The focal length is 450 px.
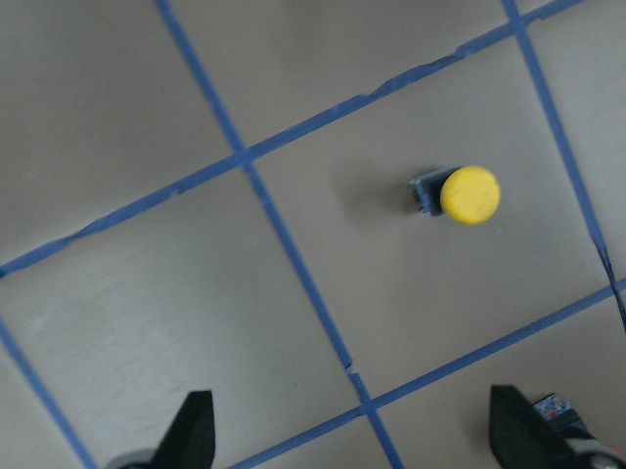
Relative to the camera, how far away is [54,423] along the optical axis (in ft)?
1.24

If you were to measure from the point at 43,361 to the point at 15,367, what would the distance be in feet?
0.08

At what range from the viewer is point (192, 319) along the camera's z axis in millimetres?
372

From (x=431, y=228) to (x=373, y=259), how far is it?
0.180ft

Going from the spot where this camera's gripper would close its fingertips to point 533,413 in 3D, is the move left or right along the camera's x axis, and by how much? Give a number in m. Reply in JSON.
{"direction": "right", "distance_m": 0.048}

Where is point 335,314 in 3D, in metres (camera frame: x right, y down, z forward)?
(0.017, 0.065, 0.381)

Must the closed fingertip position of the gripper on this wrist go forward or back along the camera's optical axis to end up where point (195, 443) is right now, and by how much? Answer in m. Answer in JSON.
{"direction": "back", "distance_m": 0.037}

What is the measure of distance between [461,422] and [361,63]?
1.056 ft

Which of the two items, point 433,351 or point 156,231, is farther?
point 433,351

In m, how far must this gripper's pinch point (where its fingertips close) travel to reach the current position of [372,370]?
0.24

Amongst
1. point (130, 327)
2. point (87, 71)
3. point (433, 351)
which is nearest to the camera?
point (87, 71)

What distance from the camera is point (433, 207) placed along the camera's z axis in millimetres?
343

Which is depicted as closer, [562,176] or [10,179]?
[10,179]

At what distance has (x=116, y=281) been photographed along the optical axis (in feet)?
1.19

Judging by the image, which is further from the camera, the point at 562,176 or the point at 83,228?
the point at 562,176

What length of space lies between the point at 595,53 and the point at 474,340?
0.835 feet

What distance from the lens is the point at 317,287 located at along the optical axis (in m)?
0.38

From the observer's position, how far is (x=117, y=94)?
0.34 m

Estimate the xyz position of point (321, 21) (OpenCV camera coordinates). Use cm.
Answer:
(0.5, -16.2, 34.2)

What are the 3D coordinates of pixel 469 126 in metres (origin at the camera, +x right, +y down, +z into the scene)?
(0.124, -0.088, 0.364)

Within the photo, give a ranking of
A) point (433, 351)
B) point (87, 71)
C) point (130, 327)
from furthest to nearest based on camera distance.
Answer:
point (433, 351), point (130, 327), point (87, 71)

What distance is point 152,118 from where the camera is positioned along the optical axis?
0.34 meters

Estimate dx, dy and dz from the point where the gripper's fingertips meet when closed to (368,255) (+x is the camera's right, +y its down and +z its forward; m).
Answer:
(0.032, -0.042, 0.215)

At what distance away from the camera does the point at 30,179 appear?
0.34 metres

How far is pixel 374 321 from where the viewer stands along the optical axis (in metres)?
0.39

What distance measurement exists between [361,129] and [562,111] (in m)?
0.17

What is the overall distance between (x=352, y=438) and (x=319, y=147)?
0.26 metres
